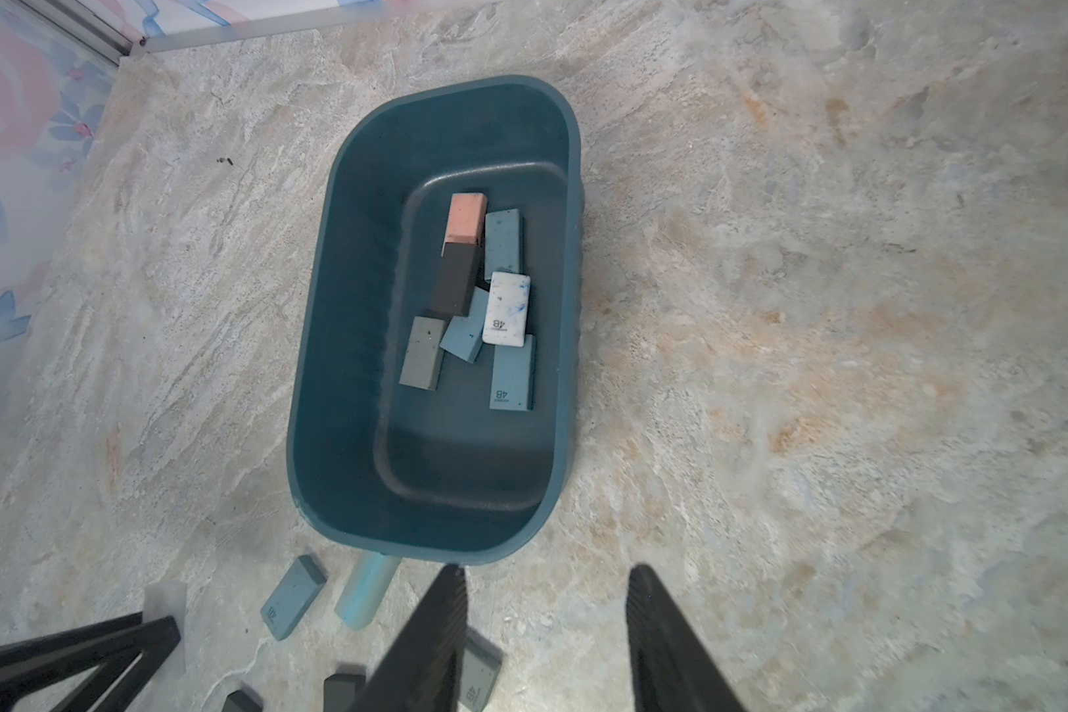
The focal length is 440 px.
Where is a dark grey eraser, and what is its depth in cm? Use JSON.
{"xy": [344, 684], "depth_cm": 27.1}
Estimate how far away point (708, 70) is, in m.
0.290
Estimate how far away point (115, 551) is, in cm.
36.3
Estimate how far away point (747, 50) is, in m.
0.285
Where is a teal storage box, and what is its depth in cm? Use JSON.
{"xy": [427, 476], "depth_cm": 28.7}
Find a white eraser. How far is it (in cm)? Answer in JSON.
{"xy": [510, 286], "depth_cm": 28.0}
